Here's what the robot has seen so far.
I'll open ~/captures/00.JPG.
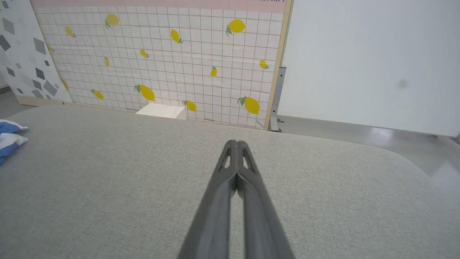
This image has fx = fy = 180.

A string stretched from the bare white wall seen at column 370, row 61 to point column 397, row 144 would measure 52.7 cm.
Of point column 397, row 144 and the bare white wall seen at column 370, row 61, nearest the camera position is the bare white wall seen at column 370, row 61.
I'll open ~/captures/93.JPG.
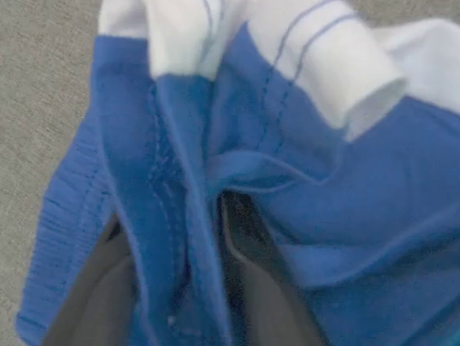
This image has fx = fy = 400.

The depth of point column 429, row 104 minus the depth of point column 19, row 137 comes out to -4.7 cm.
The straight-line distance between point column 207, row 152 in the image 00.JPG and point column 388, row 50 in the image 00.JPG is 104.0 cm.
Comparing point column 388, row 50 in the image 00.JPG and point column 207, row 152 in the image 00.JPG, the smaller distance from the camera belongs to point column 207, row 152 in the image 00.JPG.
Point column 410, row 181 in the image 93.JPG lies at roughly 11.7 cm from the camera.
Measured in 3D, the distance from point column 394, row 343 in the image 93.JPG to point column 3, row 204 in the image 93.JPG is 15.1 cm.
